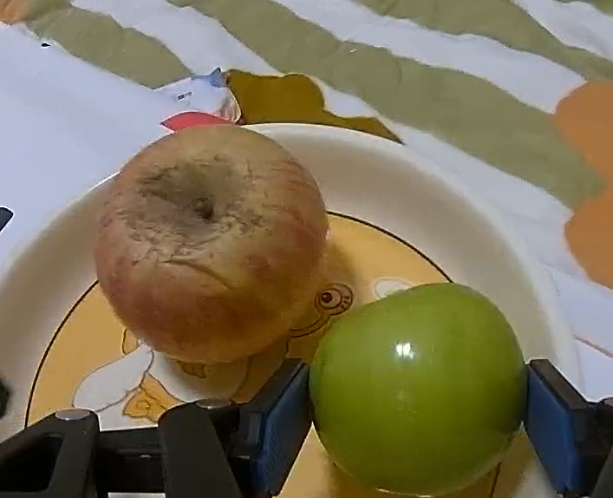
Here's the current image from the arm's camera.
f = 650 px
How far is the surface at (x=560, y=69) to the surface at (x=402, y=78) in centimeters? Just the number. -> 14.5
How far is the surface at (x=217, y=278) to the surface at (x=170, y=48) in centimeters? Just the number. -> 57.5
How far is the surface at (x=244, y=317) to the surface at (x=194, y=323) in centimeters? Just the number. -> 1.4
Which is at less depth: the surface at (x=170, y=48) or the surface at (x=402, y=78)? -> surface at (x=402, y=78)
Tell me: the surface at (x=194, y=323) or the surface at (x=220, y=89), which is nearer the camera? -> surface at (x=194, y=323)
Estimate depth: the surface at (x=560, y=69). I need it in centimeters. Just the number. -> 53.0
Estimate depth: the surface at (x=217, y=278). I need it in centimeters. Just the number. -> 16.9
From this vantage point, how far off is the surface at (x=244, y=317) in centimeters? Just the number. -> 17.4
